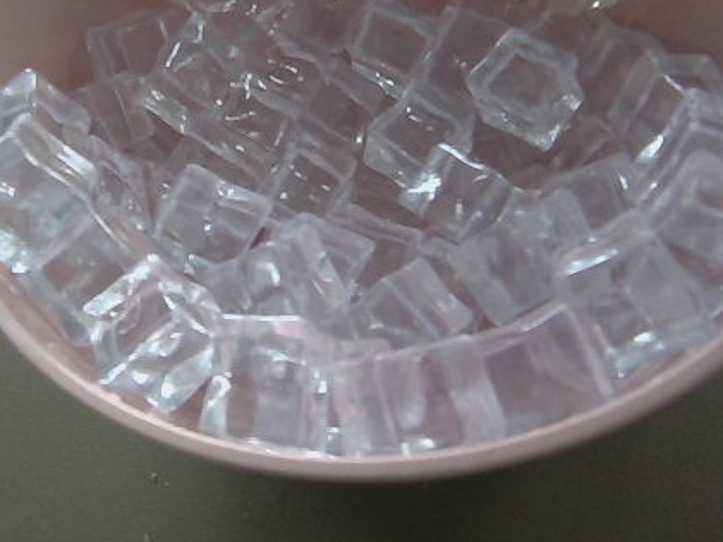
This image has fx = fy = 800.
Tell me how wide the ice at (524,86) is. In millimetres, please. roughly 28 mm
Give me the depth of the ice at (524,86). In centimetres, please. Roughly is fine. Approximately 21 cm.
